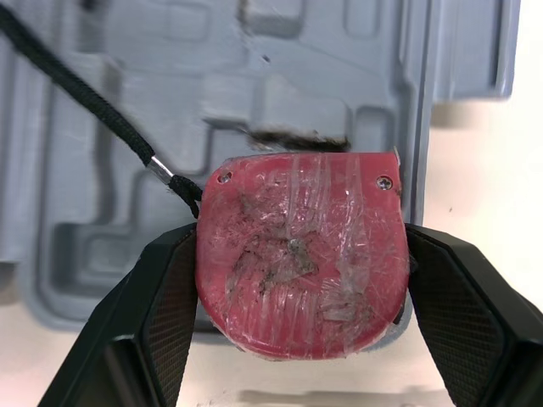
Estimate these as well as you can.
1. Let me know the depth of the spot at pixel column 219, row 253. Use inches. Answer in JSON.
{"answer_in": 3.5}
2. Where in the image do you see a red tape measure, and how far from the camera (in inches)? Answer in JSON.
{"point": [299, 254], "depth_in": 3.4}
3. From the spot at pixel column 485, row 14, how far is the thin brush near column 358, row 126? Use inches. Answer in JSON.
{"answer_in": null}
